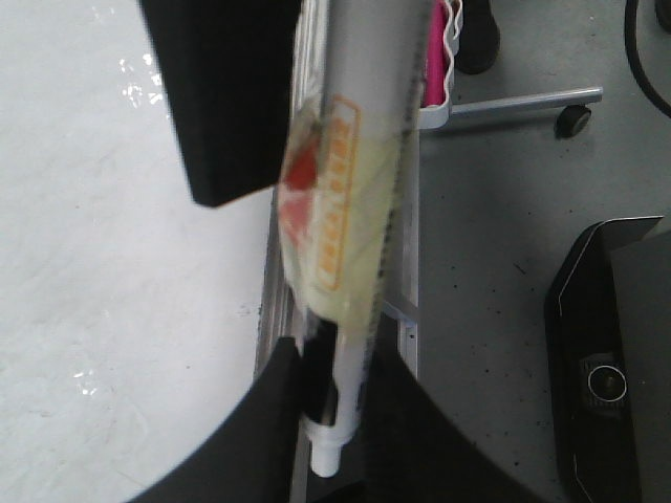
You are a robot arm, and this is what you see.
Looking at this photo, is the black box located at (613,347) farther from the camera than the castor wheel located at (571,119)?
Answer: nope
So how far away from us is the pink-and-white rack located at (440,53) in this picture (centimetres)? Roughly is fine.
Answer: about 38 centimeters
Which one is less deep in the scene, the white marker located at (351,189) or the spot at (137,109)?
Answer: the white marker located at (351,189)
Give me the depth of the spot at (559,22). Give it in centimetres. Roughly is fine.
Answer: about 115 centimeters
depth of the spot at (273,238)
Give it in centimetres. Roughly is fine.
Answer: about 20 centimeters
